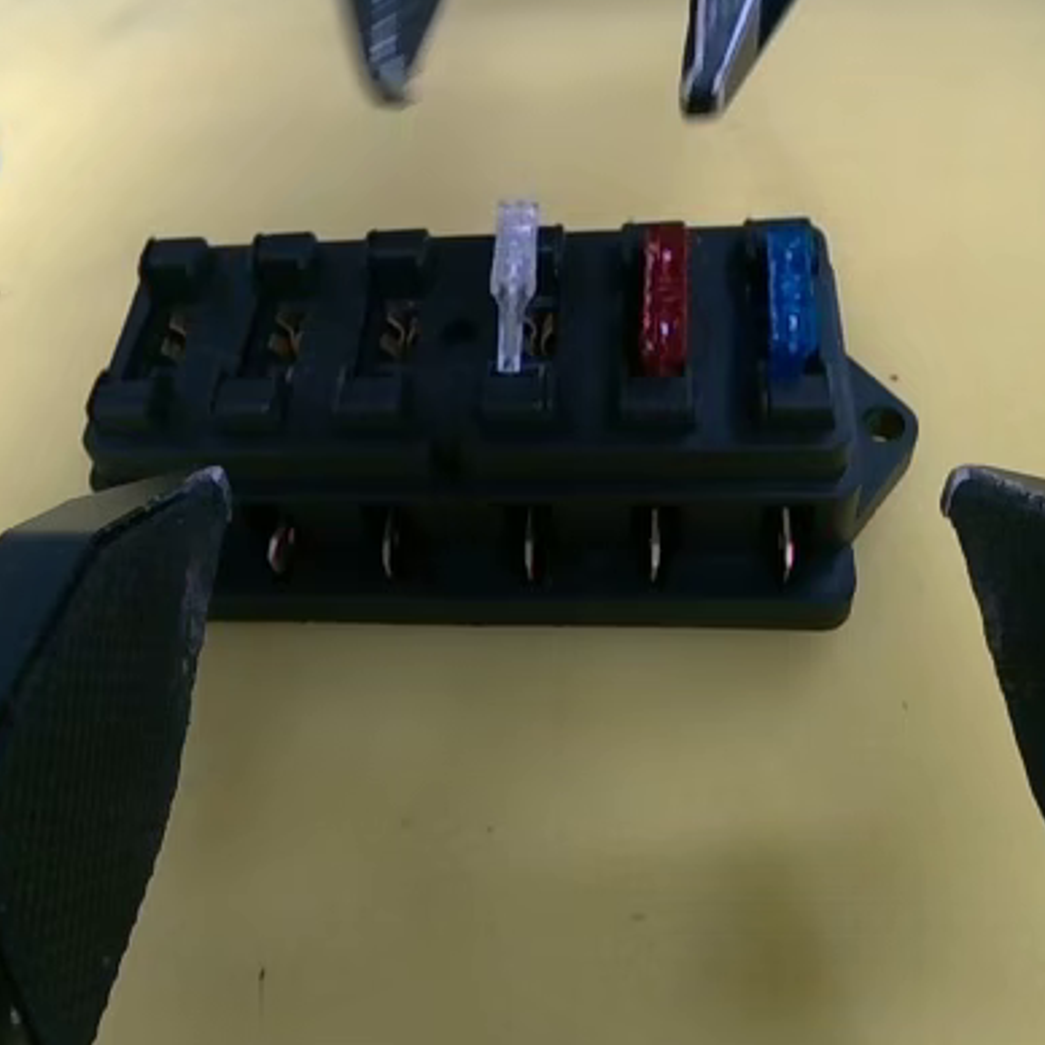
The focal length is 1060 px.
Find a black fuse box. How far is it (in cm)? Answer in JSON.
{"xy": [682, 459], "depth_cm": 12.1}
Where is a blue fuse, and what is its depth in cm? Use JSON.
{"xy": [790, 243], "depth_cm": 13.1}
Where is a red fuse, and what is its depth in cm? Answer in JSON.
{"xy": [663, 327], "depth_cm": 12.5}
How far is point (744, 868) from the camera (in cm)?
11.5
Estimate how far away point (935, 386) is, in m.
0.150
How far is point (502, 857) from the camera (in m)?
0.120
